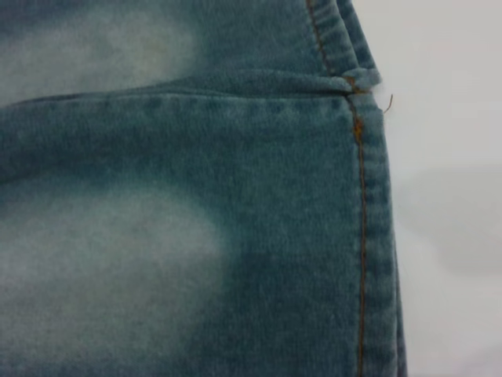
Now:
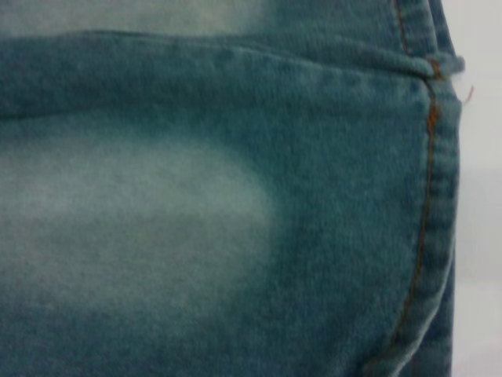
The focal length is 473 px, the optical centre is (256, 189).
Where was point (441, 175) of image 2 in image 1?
[373, 182]
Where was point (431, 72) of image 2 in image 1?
[348, 88]
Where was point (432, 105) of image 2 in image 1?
[355, 118]
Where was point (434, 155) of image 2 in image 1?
[365, 164]
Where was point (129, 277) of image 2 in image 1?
[92, 327]
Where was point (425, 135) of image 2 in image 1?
[354, 146]
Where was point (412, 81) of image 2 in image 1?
[332, 99]
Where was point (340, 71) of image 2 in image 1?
[264, 101]
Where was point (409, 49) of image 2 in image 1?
[332, 69]
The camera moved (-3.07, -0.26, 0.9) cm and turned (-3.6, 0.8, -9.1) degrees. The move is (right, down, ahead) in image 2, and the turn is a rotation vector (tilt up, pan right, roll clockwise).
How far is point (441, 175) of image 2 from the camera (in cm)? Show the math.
Same point in image 1: (373, 182)
Lens distortion: small
Without the rotation = (373, 182) rotated by (3.6, -0.8, 9.1) degrees = (368, 170)
Shift in x = 368 - 441 = -73 px
Pixels from centre = 368 - 256 = 112 px
Depth = (focal length * move right - pixels from centre * move ahead) / shift = (473 * (-3.07) - 112 * 0.9) / (-73) = (-1452.11 - 100.8) / (-73) = -1552.91 / (-73) = 21.3 cm
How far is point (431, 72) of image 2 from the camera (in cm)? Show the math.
Same point in image 1: (348, 88)
Lens distortion: small
Without the rotation = (348, 88) rotated by (3.6, -0.8, 9.1) degrees = (360, 73)
Shift in x = 360 - 431 = -71 px
Pixels from centre = 360 - 256 = 104 px
Depth = (focal length * move right - pixels from centre * move ahead) / shift = (473 * (-3.07) - 104 * 0.9) / (-71) = (-1452.11 - 93.6) / (-71) = -1545.71 / (-71) = 21.8 cm
